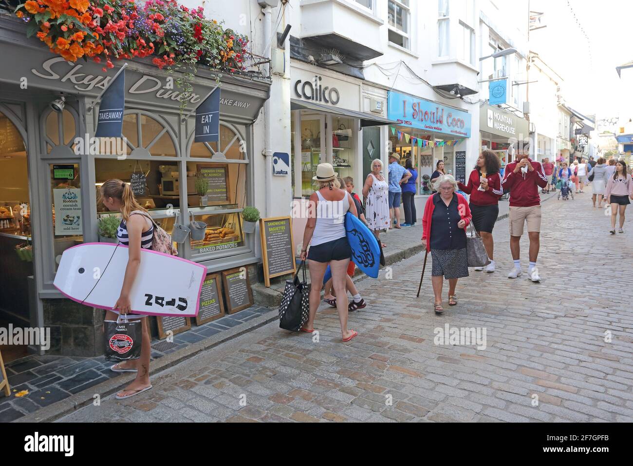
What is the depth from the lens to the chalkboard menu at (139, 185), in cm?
586.7
